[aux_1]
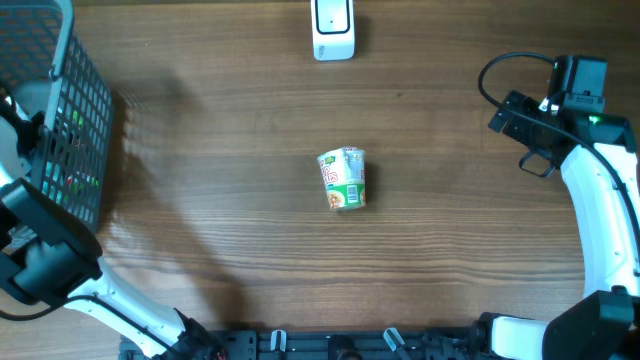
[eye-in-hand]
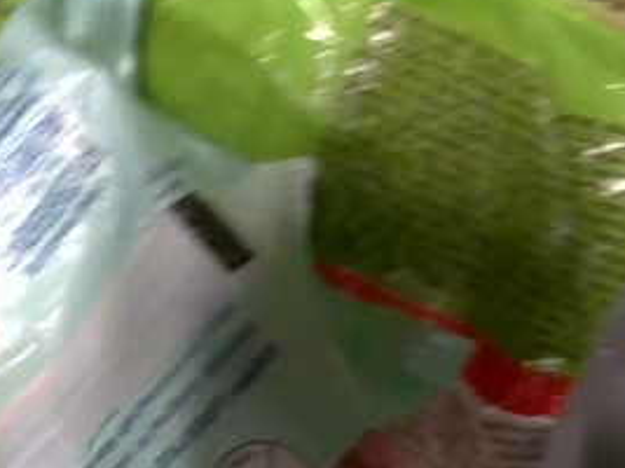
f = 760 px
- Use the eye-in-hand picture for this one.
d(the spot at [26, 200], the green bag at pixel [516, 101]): 64 millimetres.
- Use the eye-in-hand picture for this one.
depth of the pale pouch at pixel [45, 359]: 92 millimetres.
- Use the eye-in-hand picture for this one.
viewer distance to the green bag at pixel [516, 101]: 101 millimetres.
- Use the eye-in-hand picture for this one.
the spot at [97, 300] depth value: 92 millimetres.
